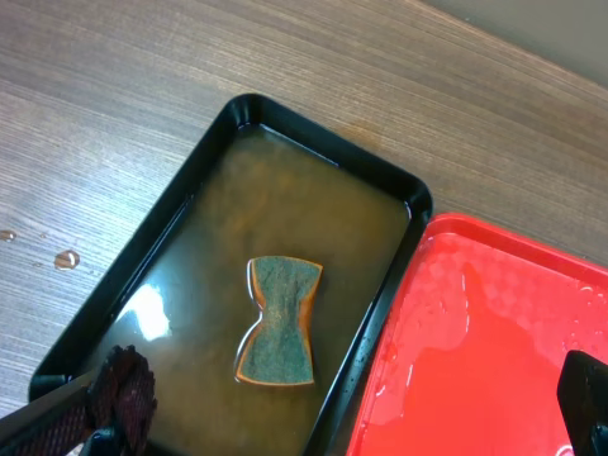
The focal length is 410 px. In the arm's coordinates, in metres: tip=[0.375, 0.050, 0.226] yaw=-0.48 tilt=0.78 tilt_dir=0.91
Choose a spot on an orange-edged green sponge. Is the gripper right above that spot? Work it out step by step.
Orange-edged green sponge: at (278, 321)
Spot straight below the gripper: (300, 364)
Error right in the image: about -0.017 m
Error up in the image: about 0.030 m
Image right, in the arm's axes = (cos(yaw), sin(yaw)) = (cos(-0.48), sin(-0.48)) = (0.887, -0.462)
Image up, in the arm's axes = (-sin(yaw), cos(yaw)) = (0.462, 0.887)
Move = error right * image right + error up * image up = -0.017 * (0.887, -0.462) + 0.030 * (0.462, 0.887) = (-0.001, 0.034) m
New position = tip + move = (0.375, 0.050) + (-0.001, 0.034) = (0.374, 0.084) m
Distance to move = sqrt((-0.001)^2 + 0.034^2) = 0.034 m
Lined up (within 0.02 m)? 0.034 >= 0.02, so no
